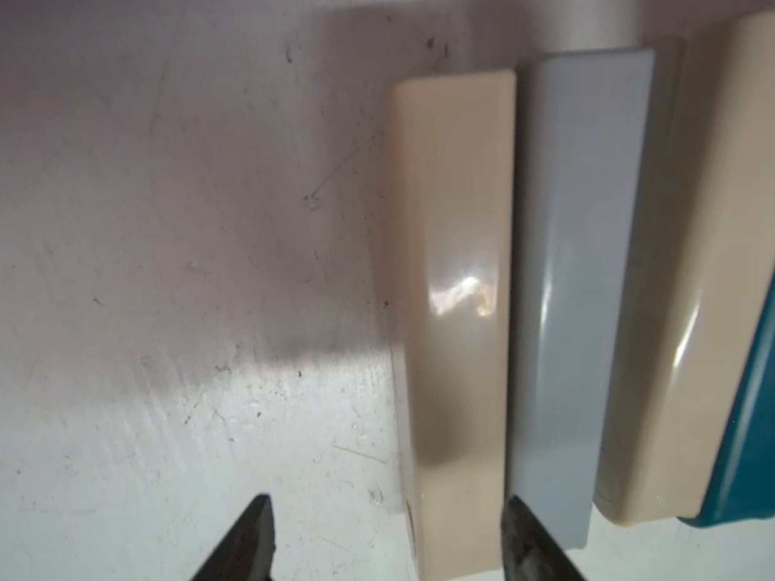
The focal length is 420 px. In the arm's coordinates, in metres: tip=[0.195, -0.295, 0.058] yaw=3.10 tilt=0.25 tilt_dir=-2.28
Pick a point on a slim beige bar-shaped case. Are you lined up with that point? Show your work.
Slim beige bar-shaped case: at (449, 116)
Going straight down, the gripper lands at: (359, 407)
Gap right in the image ≈ 0.017 m
Gap up in the image ≈ 0.082 m
Image right, in the arm's axes = (cos(yaw), sin(yaw)) = (cos(3.10), sin(3.10)) = (-0.999, 0.042)
Image up, in the arm's axes = (-sin(yaw), cos(yaw)) = (-0.042, -0.999)
Move = gap right × image right + gap up × image up = 0.017 × (-0.999, 0.042) + 0.082 × (-0.042, -0.999) = (-0.020, -0.081) m
New position = tip + move = (0.195, -0.295) + (-0.020, -0.081) = (0.175, -0.376) m
Length of the move = √((-0.020)² + (-0.081)²) = 0.083 m
Lined up (within 0.02 m)? 0.083 ≥ 0.02, so no
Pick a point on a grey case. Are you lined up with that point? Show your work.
Grey case: at (582, 93)
Going straight down, the gripper lands at: (359, 407)
Gap right in the image ≈ 0.045 m
Gap up in the image ≈ 0.087 m
Image right, in the arm's axes = (cos(yaw), sin(yaw)) = (cos(3.10), sin(3.10)) = (-0.999, 0.042)
Image up, in the arm's axes = (-sin(yaw), cos(yaw)) = (-0.042, -0.999)
Move = gap right × image right + gap up × image up = 0.045 × (-0.999, 0.042) + 0.087 × (-0.042, -0.999) = (-0.049, -0.085) m
New position = tip + move = (0.195, -0.295) + (-0.049, -0.085) = (0.146, -0.380) m
Length of the move = √((-0.049)² + (-0.085)²) = 0.098 m
Lined up (within 0.02 m)? 0.098 ≥ 0.02, so no
